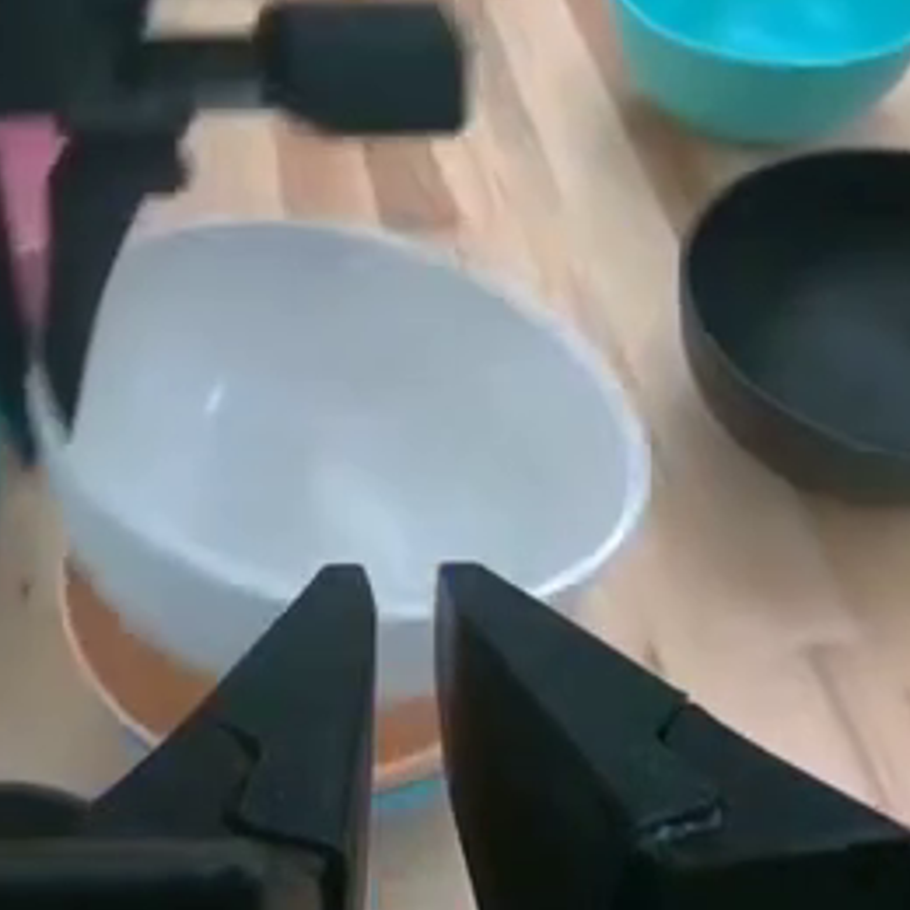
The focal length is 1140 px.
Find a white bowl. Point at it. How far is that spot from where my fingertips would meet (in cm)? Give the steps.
Where the fingertips would meet: at (400, 603), depth ≈ 10.9 cm
White bowl: at (341, 456), depth ≈ 32.2 cm
Ahead = object depth - fingertip depth = 32.2 - 10.9 = 21.3 cm
Right of the fingertips ≈ 0.4 cm
Down from the fingertips ≈ -0.5 cm
Total distance = √(ahead² + right² + down²) = √(21.3² + 0.4² + (-0.5)²) = 21.3 cm
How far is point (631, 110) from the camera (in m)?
0.581
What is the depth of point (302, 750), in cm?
6.8
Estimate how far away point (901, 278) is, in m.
0.449
